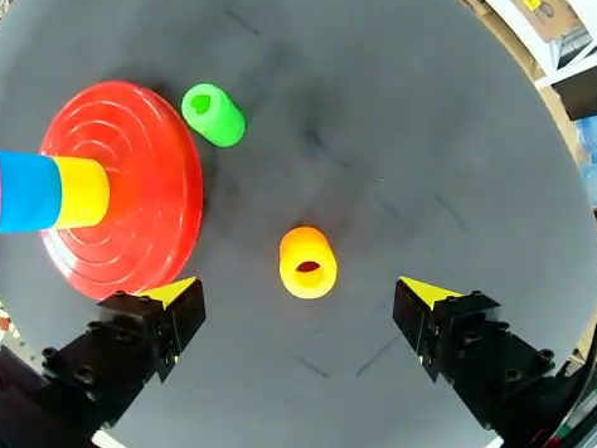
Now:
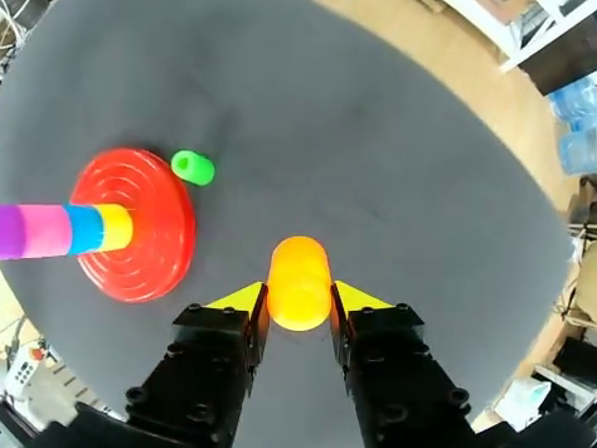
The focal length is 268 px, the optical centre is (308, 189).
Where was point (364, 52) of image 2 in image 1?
[453, 18]
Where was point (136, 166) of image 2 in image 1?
[129, 107]
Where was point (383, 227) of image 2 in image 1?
[458, 239]
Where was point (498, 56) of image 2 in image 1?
[534, 71]
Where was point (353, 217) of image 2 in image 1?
[427, 221]
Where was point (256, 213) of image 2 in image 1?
[297, 198]
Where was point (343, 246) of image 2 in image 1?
[408, 258]
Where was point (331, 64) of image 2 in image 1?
[417, 21]
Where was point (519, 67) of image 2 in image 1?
[552, 87]
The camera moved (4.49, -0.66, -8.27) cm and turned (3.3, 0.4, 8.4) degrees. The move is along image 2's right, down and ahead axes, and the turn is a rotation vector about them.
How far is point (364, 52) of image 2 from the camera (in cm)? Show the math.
In image 1: (453, 18)
Lens distortion: too large to triangulate
Depth by eye ≈ 27.6 cm
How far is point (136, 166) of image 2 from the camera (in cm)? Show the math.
In image 1: (129, 107)
Lens distortion: too large to triangulate
Depth by eye ≈ 23.3 cm
